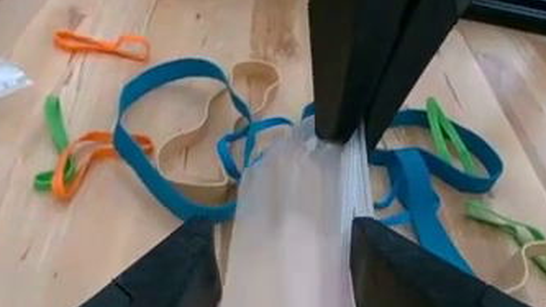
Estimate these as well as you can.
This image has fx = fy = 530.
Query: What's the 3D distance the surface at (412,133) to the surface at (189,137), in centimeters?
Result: 17 cm
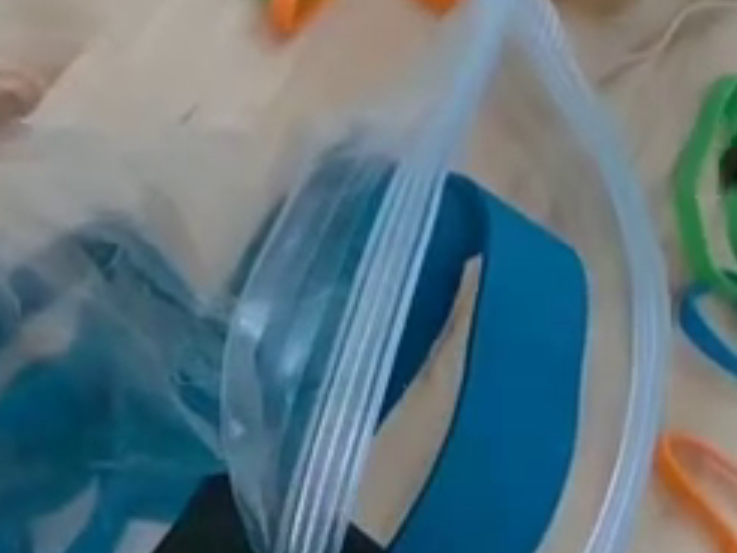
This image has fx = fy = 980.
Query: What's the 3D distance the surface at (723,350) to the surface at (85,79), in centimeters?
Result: 19 cm
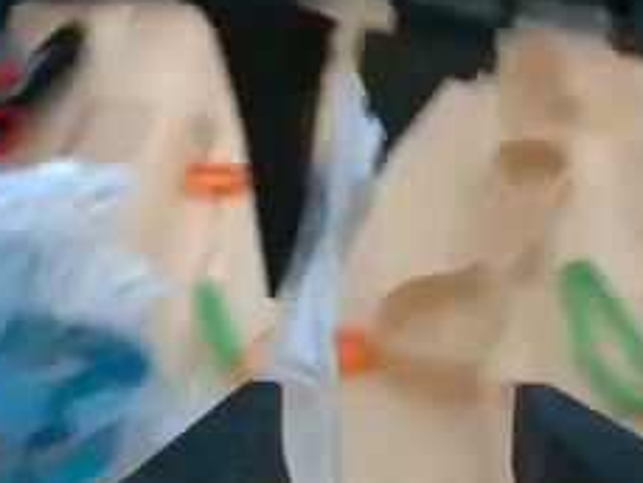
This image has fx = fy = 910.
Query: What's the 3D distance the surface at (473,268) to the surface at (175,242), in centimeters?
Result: 13 cm
